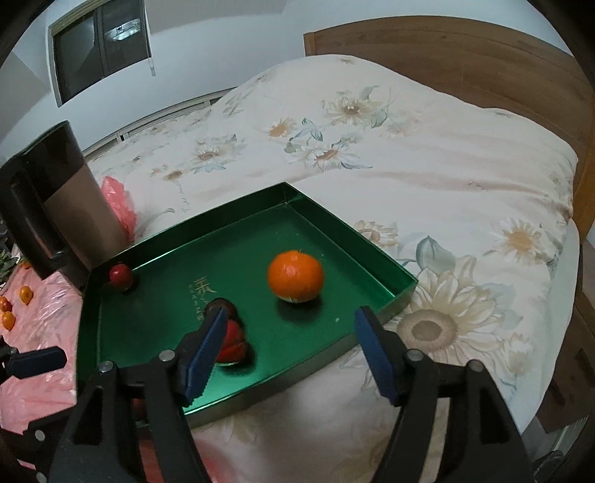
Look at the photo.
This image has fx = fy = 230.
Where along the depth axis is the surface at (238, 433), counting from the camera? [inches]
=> 4.6 in or so.
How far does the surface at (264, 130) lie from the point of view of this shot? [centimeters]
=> About 53.6 cm from the camera.
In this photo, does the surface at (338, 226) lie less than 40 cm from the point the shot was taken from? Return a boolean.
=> True
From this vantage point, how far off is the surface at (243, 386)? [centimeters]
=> I'd say 14.1 cm.
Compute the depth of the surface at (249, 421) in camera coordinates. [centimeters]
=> Estimated at 12.3 cm.
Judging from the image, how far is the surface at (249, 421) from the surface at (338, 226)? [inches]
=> It's about 7.6 in.
